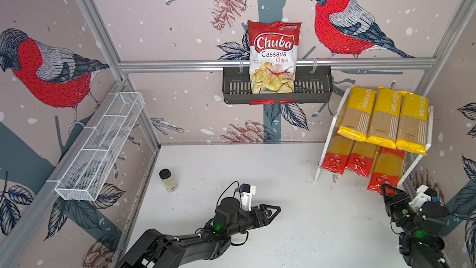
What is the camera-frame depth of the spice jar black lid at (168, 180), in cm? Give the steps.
Edges: (161, 169), (174, 191)
Physical size ≈ 11.1 cm
Size in pixels = √((174 − 161)² + (191 − 169)²) = 26 px
Focal length ≈ 250 px
Depth = focal length × physical size / size in pixels = 250 × 11.1 / 26 = 106.7 cm
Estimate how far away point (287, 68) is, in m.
0.880
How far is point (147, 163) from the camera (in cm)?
121.8
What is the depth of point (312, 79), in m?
0.965
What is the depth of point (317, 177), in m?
1.064
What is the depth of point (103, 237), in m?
0.878
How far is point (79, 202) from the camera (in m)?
0.773
